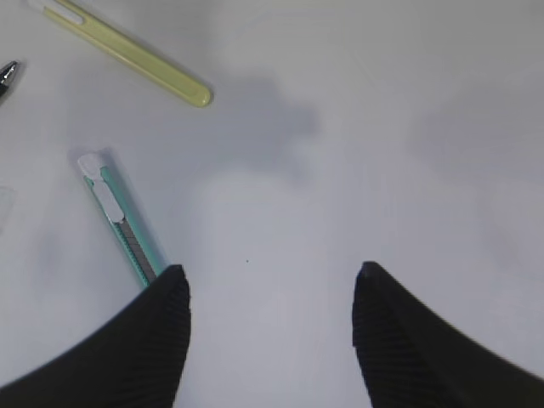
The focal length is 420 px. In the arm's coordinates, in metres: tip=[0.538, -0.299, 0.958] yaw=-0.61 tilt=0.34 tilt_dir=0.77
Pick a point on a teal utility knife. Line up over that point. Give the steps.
Teal utility knife: pixel (97, 174)
Spot straight below the gripper: (248, 202)
Offset right in the picture ≈ -0.098 m
Offset up in the picture ≈ 0.021 m
Picture right, in the arm's axes = (cos(yaw), sin(yaw)) = (cos(-0.61), sin(-0.61)) = (0.820, -0.573)
Picture up, in the arm's axes = (-sin(yaw), cos(yaw)) = (0.573, 0.820)
Move = offset right × picture right + offset up × picture up = -0.098 × (0.820, -0.573) + 0.021 × (0.573, 0.820) = (-0.068, 0.073) m
New position = tip + move = (0.538, -0.299) + (-0.068, 0.073) = (0.470, -0.226) m
Distance to move = √((-0.068)² + 0.073²) = 0.100 m
Lined up before the move (within 0.02 m)? 0.100 ≥ 0.02, so no
